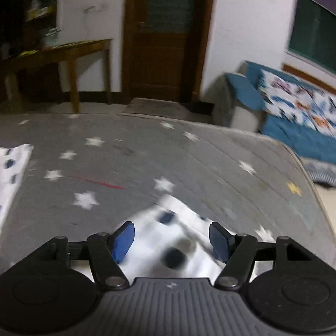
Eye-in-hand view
range to the grey starred worktop seen at (x=146, y=160):
26.9 centimetres
Euclidean distance the grey starred worktop seen at (x=146, y=160) to the spot at pixel (x=328, y=125):
199.1 centimetres
further back: the spot at pixel (x=75, y=233) or the spot at pixel (x=118, y=193):
the spot at pixel (x=118, y=193)
the spot at pixel (x=103, y=90) distance from viewpoint:
199.4 centimetres
nearest to cam (the spot at pixel (x=157, y=72)|the spot at pixel (x=328, y=125)):
the spot at pixel (x=328, y=125)
the spot at pixel (x=42, y=229) vs the spot at pixel (x=275, y=148) closest:
the spot at pixel (x=42, y=229)
estimated 3D distance, the spot at pixel (x=275, y=148) to the spot at pixel (x=103, y=90):
209.4 centimetres
